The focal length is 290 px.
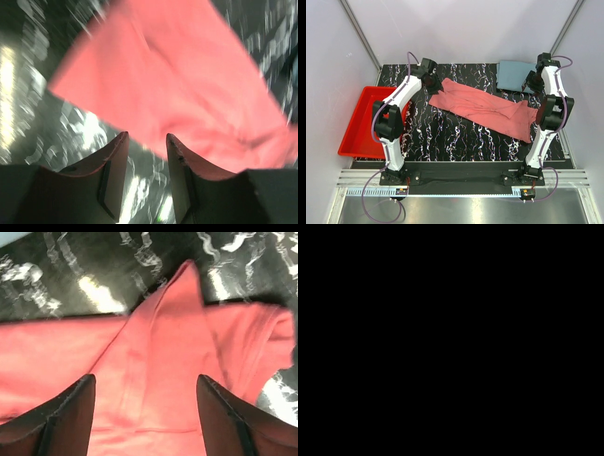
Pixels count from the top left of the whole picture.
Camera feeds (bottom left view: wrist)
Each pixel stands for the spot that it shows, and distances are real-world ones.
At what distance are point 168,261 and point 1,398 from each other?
0.744 feet

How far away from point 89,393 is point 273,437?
87 millimetres

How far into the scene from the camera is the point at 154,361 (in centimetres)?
26.3

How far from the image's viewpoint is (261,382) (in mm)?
268

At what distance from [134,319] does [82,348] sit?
6.0 cm

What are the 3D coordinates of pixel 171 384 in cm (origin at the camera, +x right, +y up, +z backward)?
(2.1, -3.8, -27.3)

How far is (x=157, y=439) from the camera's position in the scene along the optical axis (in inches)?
12.31

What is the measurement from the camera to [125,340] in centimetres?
25.2

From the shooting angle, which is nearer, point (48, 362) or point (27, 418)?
point (27, 418)

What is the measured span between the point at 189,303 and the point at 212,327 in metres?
0.03

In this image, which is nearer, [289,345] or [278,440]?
[278,440]

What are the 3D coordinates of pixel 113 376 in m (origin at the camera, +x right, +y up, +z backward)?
(-0.033, -0.031, -0.273)

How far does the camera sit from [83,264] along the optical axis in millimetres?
225

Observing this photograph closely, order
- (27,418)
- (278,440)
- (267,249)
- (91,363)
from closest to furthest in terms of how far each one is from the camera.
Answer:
(278,440) < (27,418) < (267,249) < (91,363)

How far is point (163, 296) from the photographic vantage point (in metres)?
0.23

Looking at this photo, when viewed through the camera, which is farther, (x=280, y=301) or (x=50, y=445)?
(x=280, y=301)

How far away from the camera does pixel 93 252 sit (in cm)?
21.9

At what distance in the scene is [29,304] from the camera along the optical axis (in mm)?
249

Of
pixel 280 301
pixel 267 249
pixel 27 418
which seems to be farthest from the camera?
pixel 280 301

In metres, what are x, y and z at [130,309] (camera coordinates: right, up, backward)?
(-0.016, 0.029, -0.243)

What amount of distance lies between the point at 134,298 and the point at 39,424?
0.17 m

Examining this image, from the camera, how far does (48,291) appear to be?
24.1 cm

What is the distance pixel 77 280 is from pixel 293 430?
0.20m
